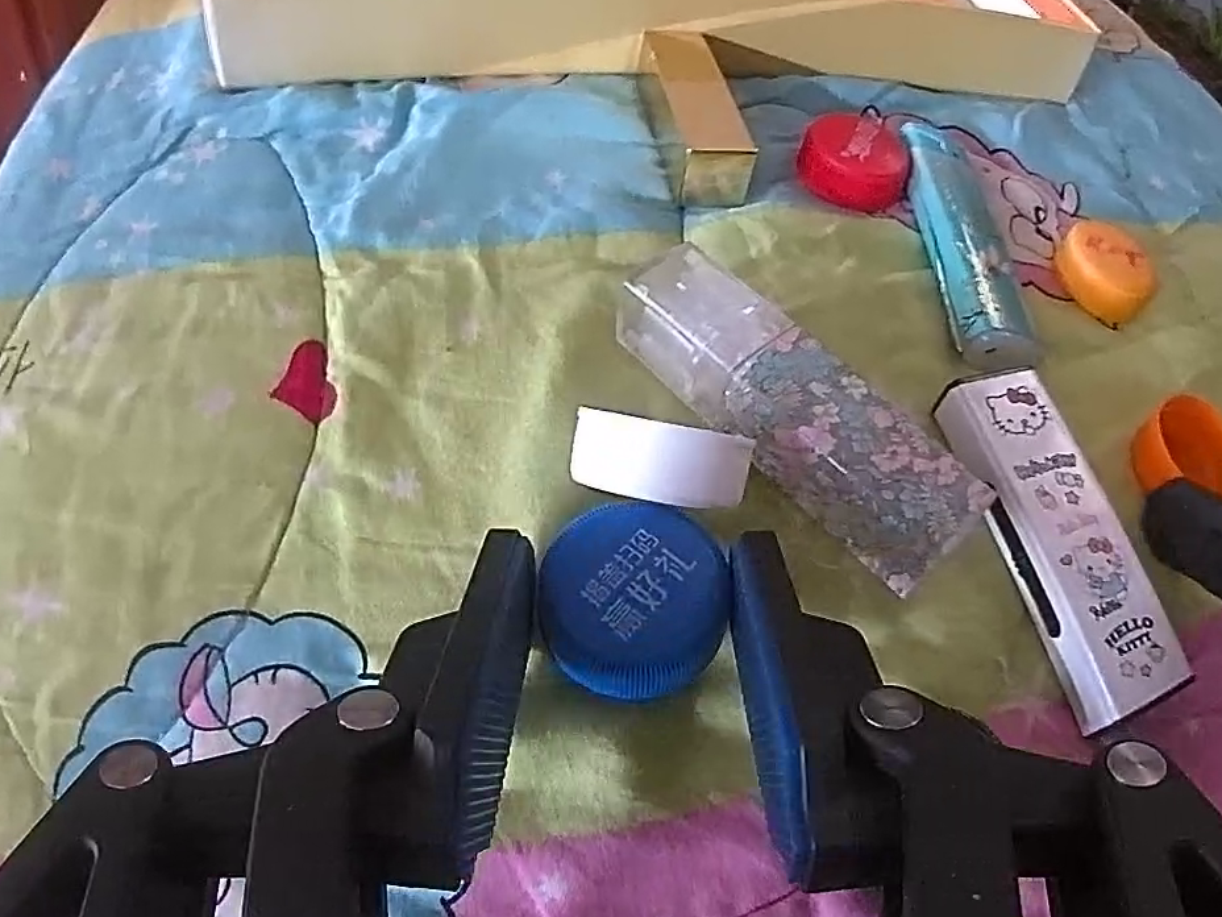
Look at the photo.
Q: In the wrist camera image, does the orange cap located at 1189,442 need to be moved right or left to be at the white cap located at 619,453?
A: Left
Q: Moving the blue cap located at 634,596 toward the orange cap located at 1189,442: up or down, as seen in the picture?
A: Up
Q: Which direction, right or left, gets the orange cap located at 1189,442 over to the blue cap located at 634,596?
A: Left
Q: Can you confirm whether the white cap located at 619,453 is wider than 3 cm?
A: No
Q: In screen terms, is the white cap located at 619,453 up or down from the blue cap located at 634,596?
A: Up
